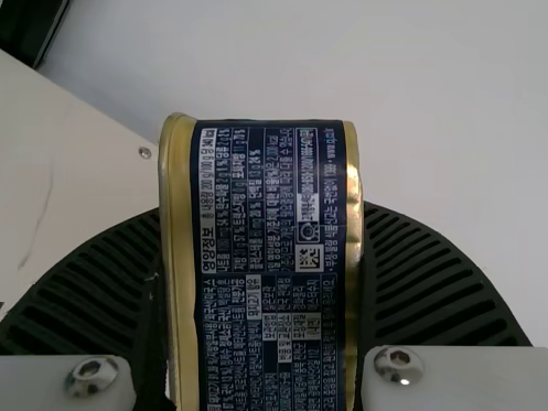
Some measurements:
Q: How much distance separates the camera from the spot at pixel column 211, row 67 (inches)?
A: Roughly 16.8 in.
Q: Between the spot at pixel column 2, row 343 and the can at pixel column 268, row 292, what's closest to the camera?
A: The nearer one is the spot at pixel column 2, row 343.
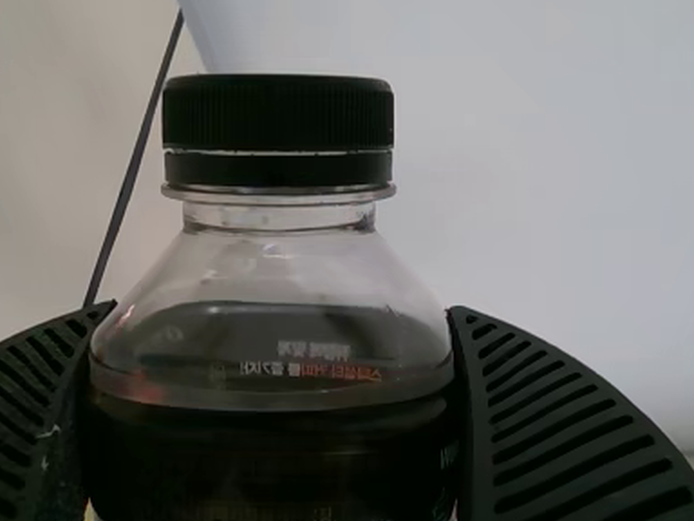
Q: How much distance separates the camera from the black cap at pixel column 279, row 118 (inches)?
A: Roughly 4.0 in.
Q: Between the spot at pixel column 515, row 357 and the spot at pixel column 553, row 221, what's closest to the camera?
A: The nearer one is the spot at pixel column 515, row 357.
